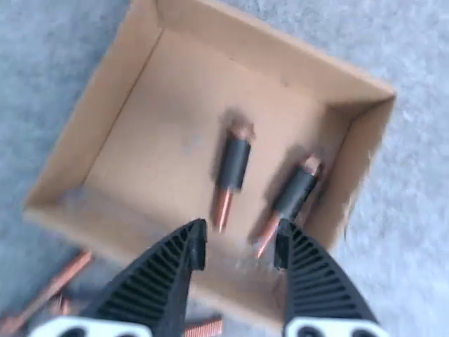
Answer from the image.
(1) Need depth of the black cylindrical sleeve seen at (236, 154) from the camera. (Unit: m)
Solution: 0.209 meters from the camera.
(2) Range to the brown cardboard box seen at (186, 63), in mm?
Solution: 223 millimeters or so.
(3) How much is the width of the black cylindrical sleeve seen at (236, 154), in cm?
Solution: It measures about 1.7 centimeters.
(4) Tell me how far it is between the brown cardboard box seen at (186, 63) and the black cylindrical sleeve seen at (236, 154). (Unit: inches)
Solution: My estimate is 2.9 inches.
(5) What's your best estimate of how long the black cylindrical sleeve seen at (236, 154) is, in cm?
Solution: I'd guess 3.4 centimeters.
